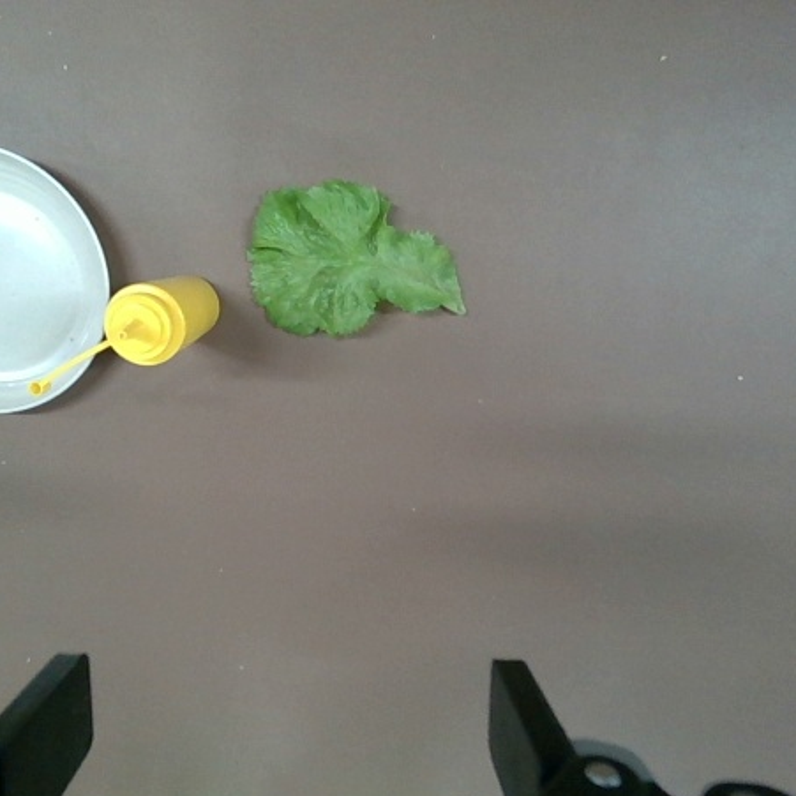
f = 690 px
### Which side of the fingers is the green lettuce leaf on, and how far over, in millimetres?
right by 4 mm

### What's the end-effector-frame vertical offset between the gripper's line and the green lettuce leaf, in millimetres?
up by 147 mm

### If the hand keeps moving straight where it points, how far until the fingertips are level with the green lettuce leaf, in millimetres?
366 mm

